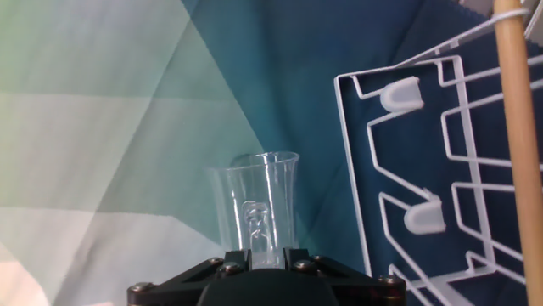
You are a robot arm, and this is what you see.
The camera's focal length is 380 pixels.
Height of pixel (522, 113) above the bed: 18.4 cm
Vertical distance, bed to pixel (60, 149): 0.0 cm
